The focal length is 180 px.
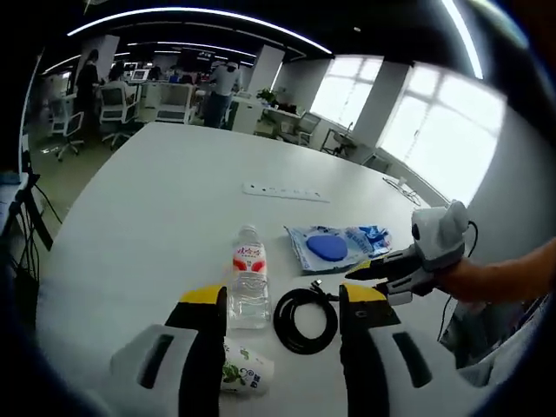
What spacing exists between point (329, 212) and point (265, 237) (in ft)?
0.850

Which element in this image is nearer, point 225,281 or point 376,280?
point 225,281

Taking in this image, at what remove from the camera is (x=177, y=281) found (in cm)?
22.2

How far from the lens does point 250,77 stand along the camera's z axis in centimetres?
467.3

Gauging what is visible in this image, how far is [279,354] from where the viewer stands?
0.612 ft

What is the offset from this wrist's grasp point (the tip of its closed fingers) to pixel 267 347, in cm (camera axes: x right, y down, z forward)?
(-1.9, 13.9, 6.7)

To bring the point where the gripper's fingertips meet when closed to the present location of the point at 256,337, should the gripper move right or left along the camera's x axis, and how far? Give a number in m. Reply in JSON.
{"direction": "left", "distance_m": 0.033}

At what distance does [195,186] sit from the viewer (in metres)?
0.422

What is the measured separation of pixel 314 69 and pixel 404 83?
10.289ft

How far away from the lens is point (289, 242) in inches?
14.98

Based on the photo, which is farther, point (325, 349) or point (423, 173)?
point (423, 173)

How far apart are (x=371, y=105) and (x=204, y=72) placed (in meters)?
2.965

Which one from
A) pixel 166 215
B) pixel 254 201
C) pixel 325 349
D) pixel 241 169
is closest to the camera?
pixel 325 349

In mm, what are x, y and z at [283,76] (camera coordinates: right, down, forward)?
(12, -4899, 5623)

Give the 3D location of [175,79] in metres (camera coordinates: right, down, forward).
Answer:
(-1.747, -2.047, 2.030)

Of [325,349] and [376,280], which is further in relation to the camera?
[376,280]

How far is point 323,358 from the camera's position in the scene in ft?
0.637

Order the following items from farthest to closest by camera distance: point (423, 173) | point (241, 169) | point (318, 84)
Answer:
point (318, 84) → point (423, 173) → point (241, 169)

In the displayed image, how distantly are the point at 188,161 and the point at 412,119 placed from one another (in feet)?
9.645

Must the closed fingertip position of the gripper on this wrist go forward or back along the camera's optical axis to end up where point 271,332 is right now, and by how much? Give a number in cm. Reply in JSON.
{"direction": "forward", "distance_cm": 8.8}

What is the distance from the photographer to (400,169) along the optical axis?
2.236m

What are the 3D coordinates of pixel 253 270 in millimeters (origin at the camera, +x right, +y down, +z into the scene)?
(-40, 85, 230)

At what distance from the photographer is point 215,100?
2.194 meters

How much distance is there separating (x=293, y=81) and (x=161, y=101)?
4.787 m

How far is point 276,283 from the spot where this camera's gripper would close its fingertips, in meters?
0.181

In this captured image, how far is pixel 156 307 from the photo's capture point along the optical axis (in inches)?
6.87

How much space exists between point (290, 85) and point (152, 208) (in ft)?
21.001
